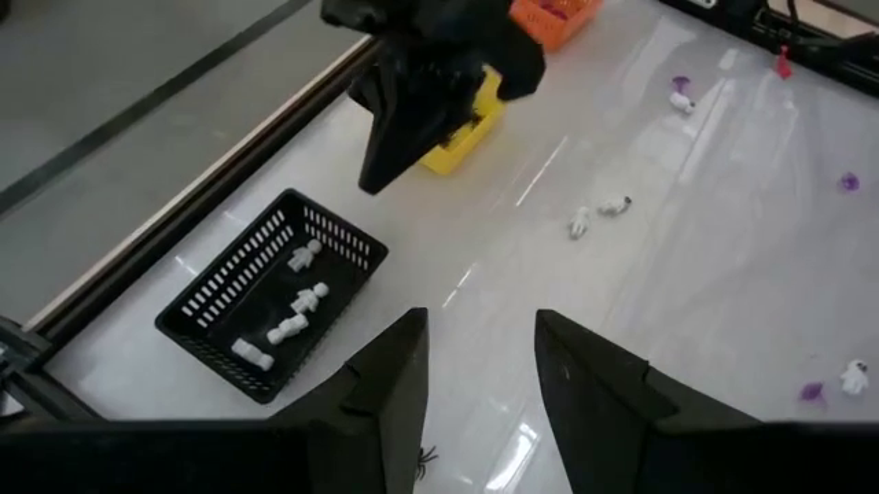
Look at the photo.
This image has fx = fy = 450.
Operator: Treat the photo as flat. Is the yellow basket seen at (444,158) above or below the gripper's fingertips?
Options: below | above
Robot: above
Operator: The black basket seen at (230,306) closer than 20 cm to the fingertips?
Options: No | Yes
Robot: No
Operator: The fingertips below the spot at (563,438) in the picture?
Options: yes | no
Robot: no
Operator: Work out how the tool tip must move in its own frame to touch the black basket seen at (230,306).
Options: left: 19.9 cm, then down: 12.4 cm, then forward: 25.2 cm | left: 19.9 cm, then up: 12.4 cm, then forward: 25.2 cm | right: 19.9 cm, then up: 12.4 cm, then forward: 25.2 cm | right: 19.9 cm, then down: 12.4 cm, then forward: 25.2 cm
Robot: left: 19.9 cm, then down: 12.4 cm, then forward: 25.2 cm
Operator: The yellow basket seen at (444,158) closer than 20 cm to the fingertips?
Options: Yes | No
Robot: No
